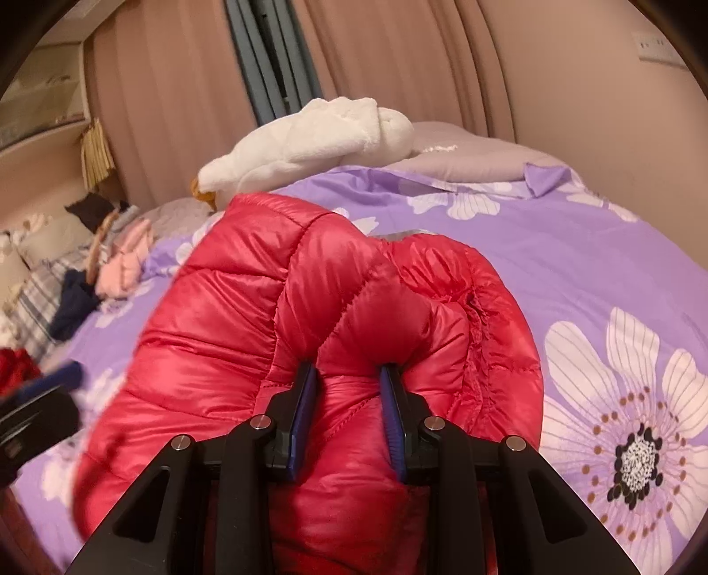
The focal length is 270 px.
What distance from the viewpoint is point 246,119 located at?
3.457 feet

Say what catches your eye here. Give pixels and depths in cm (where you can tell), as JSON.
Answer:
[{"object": "red puffer jacket", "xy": [248, 319], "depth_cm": 10.7}, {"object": "grey pillow", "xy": [468, 163], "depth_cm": 46.8}, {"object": "bed", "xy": [597, 265]}, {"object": "white plush goose", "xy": [309, 146], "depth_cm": 51.8}]

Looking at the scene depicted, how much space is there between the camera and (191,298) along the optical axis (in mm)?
106

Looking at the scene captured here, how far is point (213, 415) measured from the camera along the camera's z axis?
90mm

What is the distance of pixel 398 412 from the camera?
0.267 feet

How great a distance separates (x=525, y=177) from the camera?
43.7cm

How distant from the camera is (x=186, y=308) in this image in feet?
0.340

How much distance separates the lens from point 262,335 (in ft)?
0.355

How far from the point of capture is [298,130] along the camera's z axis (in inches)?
20.82

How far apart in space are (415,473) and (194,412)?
0.082 meters

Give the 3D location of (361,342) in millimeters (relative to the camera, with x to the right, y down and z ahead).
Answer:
(3, 15, 104)

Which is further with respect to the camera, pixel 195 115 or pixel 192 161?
pixel 192 161

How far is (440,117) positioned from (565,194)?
992 millimetres

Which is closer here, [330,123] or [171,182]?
[330,123]

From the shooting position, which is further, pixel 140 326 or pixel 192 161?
pixel 192 161

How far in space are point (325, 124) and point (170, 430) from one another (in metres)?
0.632

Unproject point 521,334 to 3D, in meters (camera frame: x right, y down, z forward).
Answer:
(0.072, 0.013, 0.100)

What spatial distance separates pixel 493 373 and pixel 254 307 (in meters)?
0.101
